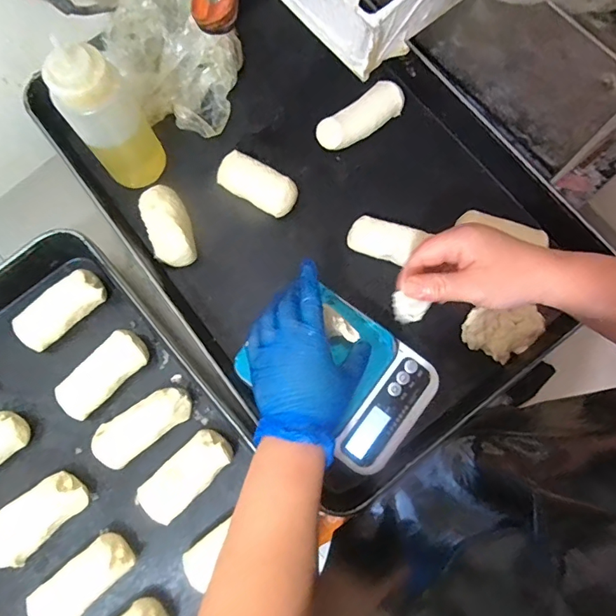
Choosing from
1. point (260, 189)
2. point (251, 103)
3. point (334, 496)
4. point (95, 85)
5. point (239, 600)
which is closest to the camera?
point (239, 600)

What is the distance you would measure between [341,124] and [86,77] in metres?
0.263

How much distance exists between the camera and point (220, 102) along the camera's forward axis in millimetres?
573

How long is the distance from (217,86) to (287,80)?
0.087 m

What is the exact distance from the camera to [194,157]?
1.848 ft

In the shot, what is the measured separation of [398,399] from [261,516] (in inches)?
7.83

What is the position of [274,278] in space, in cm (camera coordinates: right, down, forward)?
(-3.8, -3.3, 52.9)

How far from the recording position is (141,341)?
471 mm

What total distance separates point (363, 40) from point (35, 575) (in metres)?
0.533

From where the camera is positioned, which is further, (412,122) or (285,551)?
(412,122)

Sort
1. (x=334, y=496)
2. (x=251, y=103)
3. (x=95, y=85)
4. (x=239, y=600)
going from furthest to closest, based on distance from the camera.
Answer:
(x=251, y=103) > (x=334, y=496) > (x=95, y=85) > (x=239, y=600)

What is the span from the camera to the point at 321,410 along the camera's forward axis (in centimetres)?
36.6

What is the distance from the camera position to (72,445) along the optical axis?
1.535 feet

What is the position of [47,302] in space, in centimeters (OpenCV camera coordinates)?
(-26.6, -0.6, 47.3)

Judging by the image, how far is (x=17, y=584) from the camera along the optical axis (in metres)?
0.430

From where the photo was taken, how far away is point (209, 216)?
54.8 centimetres

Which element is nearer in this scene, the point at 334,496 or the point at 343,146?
the point at 334,496

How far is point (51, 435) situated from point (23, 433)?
27 millimetres

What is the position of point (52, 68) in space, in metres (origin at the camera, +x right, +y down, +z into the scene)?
(-0.221, -0.207, 0.403)

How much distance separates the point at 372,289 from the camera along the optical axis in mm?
511

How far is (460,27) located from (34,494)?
620 mm

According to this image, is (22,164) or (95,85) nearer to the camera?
(95,85)

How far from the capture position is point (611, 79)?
378 millimetres
